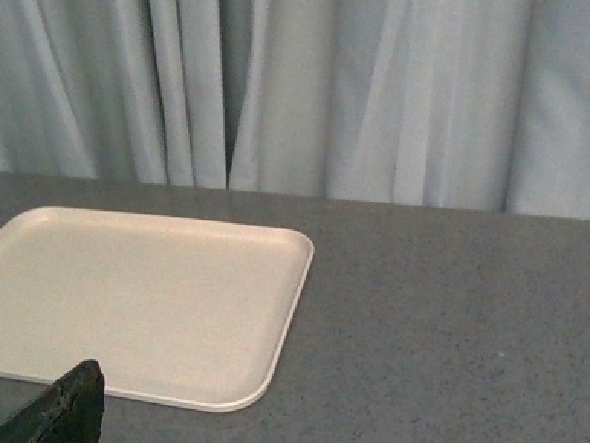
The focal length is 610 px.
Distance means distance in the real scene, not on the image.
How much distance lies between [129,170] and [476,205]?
400 millimetres

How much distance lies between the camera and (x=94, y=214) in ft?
2.093

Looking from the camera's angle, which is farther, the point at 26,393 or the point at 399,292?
the point at 399,292

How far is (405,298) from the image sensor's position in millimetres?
507

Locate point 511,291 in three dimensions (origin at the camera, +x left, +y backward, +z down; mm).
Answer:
(-185, -514, 59)

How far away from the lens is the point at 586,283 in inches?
20.49

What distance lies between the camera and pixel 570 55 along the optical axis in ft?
1.688

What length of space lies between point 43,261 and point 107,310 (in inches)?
4.38

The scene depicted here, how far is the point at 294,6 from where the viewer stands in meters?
0.571

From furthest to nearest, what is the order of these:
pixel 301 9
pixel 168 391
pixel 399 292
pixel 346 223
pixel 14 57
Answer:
pixel 14 57 → pixel 346 223 → pixel 301 9 → pixel 399 292 → pixel 168 391

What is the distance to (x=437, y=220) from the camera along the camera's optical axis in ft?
2.053

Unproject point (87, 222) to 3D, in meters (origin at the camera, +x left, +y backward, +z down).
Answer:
(0.215, -0.636, 0.001)

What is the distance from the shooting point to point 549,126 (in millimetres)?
555

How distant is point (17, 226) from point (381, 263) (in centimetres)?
36.9

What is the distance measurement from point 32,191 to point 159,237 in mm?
202

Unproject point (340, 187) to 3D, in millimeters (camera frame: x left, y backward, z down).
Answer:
(-48, -646, -36)

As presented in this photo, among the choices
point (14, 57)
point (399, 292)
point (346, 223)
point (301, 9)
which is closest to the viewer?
point (399, 292)

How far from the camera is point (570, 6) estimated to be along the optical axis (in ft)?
1.625

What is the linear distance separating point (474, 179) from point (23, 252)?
1.499 ft

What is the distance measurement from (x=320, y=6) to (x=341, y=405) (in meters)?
0.359

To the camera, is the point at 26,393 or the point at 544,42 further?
the point at 544,42

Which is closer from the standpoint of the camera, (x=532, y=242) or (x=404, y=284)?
(x=404, y=284)

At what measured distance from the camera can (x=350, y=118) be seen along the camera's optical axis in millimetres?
593
